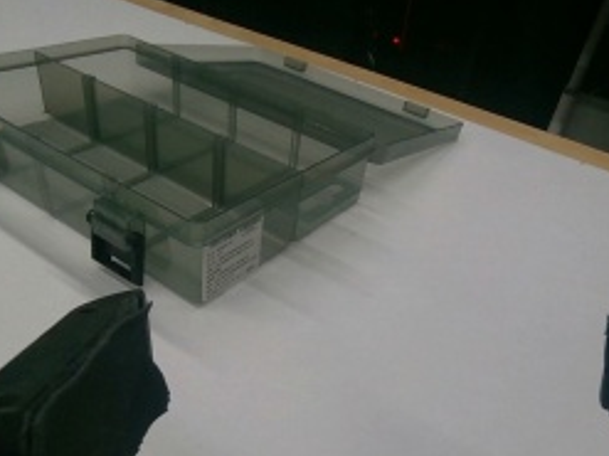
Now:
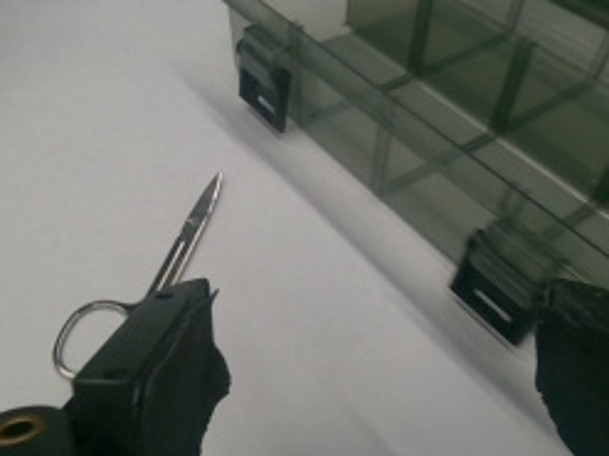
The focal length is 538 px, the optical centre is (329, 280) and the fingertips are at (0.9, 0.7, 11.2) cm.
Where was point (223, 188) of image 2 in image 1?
out of view
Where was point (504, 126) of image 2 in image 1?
[157, 166]
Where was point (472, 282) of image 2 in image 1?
[107, 251]
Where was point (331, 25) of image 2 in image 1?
[33, 113]
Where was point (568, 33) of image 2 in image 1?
[209, 107]
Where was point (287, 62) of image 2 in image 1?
out of view
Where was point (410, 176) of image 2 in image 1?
[80, 202]
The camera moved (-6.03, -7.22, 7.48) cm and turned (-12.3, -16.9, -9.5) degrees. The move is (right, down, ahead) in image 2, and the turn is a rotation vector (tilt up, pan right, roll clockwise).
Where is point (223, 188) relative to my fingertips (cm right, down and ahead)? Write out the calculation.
Match in image 1: out of view, so can't triangulate
Estimated depth ≈ 19.1 cm
Right of the camera = (x − centre x) × depth / focal length = (223 − 329) × 19.1 / 538 = -3.8 cm
Down from the camera = (y − centre y) × depth / focal length = (188 − 280) × 19.1 / 538 = -3.3 cm
Offset = (right, down, depth) − fingertips = (-3.8, -3.3, 19.1) − (0.9, 0.7, 11.2) = (-4.7, -4.0, 7.9) cm
If I closed now, would that point be between the fingertips? no
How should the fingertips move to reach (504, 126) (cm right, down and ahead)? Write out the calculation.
Match in image 1: (157, 166)
Lens distortion: small
With the camera's turn undone = (157, 166) rotated by (12.3, 16.9, 9.5) degrees = (346, 30)
Shift in x = 346 − 504 = -158 px
Pixels from centre = 346 − 329 = 17 px
Depth = (focal length × move right − pixels from centre × move ahead) / shift = (538 × (-6.03) − 17 × 7.48) / (-158) = (-3244.14 − 127.16) / (-158) = -3371.3 / (-158) = 21.3 cm
Right of the camera = (x − centre x) × depth / focal length = (504 − 329) × 21.3 / 538 = 6.9 cm
Down from the camera = (y − centre y) × depth / focal length = (126 − 280) × 21.3 / 538 = -6.1 cm
Offset = (right, down, depth) − fingertips = (6.9, -6.1, 21.3) − (0.9, 0.7, 11.2) = (6.0, -6.8, 10.1) cm
If I closed now, would that point be between the fingertips? no
